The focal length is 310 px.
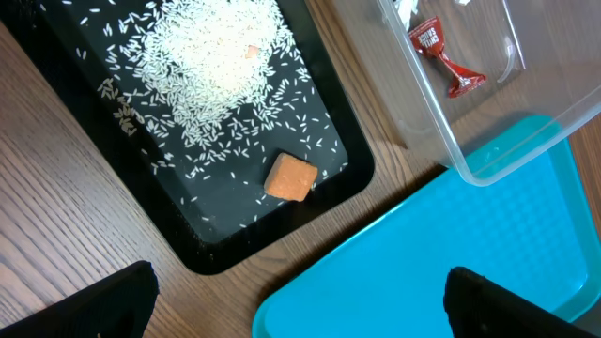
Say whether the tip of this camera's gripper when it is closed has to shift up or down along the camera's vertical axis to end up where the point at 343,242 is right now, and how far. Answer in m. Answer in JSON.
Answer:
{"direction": "down", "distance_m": 0.041}

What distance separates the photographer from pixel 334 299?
33.8 cm

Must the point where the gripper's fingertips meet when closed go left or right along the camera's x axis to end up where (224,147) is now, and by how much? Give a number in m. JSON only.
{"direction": "left", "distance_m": 0.068}

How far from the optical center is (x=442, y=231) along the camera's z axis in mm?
349

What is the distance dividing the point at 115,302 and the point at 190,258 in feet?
0.659

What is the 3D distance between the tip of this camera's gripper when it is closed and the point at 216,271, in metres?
0.189

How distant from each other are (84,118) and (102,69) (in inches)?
1.94

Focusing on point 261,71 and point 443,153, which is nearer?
point 443,153

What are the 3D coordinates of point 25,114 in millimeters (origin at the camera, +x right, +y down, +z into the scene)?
(-219, -44, 240)

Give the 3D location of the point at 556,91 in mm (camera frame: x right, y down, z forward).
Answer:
(289, -89, 342)

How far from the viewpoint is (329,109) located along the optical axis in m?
0.286

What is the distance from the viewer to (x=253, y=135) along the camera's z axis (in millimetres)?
279

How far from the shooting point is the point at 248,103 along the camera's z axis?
0.272m

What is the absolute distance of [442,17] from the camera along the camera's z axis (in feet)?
0.973

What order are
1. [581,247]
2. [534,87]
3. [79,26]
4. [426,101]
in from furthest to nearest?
[581,247], [534,87], [79,26], [426,101]

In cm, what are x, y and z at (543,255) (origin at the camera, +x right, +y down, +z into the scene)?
(31.3, 11.1, 39.1)

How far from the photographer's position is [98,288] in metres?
0.072

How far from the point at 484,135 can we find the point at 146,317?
0.360m

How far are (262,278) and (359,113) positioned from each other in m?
0.195

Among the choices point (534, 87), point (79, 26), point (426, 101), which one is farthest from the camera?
point (534, 87)

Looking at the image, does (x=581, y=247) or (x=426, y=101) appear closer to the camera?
(x=426, y=101)

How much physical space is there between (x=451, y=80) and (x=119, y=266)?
14.53 inches

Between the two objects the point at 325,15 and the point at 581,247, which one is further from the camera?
the point at 581,247

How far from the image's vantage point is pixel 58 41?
0.231 m

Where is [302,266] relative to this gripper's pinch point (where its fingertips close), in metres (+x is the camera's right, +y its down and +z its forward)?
(0.002, 0.068, 0.229)

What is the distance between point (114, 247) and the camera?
277mm

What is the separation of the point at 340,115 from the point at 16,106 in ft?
0.861
